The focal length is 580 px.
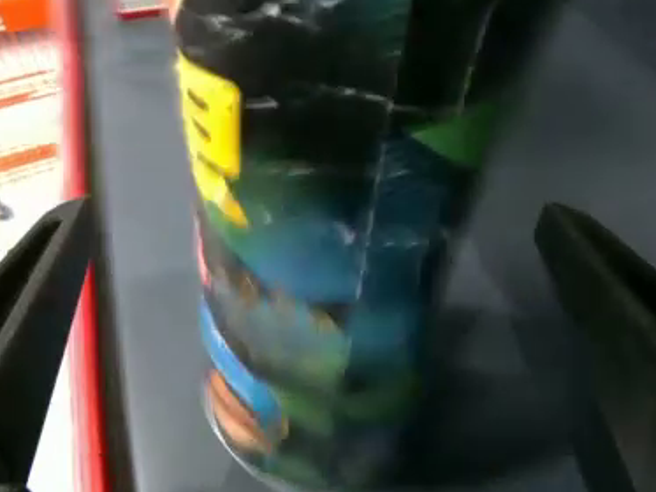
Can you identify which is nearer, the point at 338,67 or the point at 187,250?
the point at 338,67

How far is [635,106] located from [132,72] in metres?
0.257

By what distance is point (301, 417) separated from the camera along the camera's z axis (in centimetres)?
12.9

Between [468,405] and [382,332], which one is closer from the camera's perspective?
[382,332]

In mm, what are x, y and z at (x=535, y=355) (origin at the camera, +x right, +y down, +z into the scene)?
(70, 37, 202)

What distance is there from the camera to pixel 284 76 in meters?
0.078

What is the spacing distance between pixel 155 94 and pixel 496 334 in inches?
8.13

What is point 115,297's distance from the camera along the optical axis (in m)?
0.211

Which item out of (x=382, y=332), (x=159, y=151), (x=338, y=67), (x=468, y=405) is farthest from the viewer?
(x=159, y=151)

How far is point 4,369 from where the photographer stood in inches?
3.08

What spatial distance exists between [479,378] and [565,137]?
0.132 metres

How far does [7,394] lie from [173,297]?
13.3 cm

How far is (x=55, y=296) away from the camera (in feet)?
0.319

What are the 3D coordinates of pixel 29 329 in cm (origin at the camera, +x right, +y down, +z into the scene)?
(-4.6, 1.3, 8.6)

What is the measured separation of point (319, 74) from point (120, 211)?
185 millimetres

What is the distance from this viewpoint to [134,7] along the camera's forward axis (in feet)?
1.097

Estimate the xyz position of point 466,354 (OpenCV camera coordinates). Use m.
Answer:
(0.047, 0.037, 0.202)

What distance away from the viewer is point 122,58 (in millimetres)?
319

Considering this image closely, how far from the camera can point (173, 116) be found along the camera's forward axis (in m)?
0.283

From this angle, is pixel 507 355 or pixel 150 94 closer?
pixel 507 355

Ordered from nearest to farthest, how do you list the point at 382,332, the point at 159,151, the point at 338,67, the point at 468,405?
the point at 338,67 → the point at 382,332 → the point at 468,405 → the point at 159,151

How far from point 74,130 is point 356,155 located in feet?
0.771

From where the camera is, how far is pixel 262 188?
0.301ft
